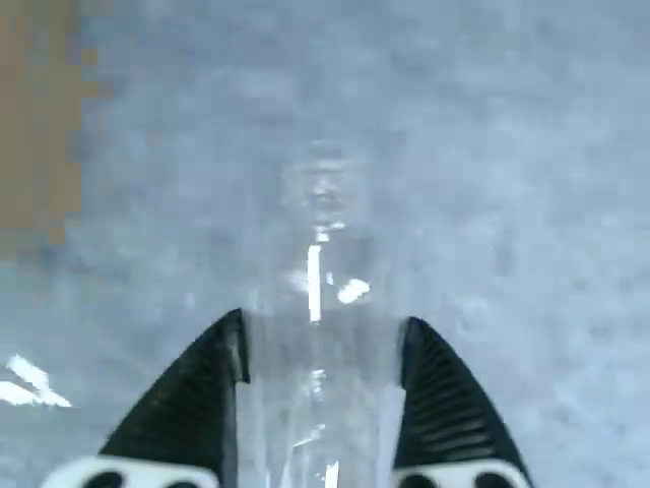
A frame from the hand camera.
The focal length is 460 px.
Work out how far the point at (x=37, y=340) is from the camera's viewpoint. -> Around 142 mm
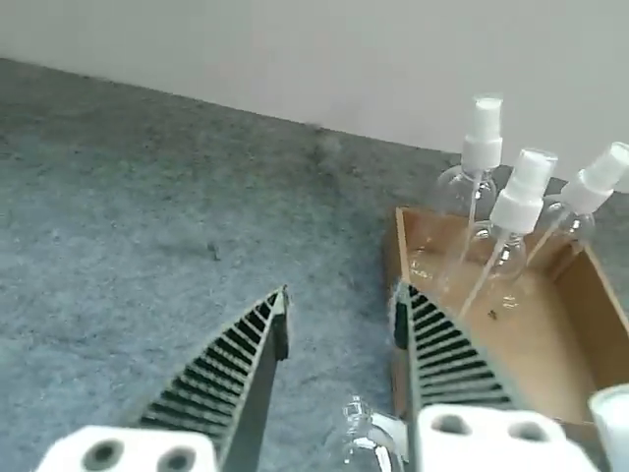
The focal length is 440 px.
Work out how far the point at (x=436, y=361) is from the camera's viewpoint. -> Around 96 mm
